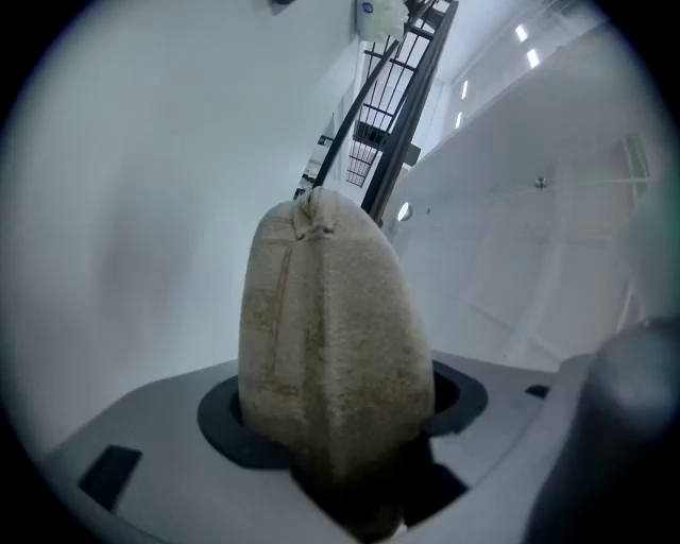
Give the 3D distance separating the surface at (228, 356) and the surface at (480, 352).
about 163.0cm

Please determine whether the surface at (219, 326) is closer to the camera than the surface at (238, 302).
yes

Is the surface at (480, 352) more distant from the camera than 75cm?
yes

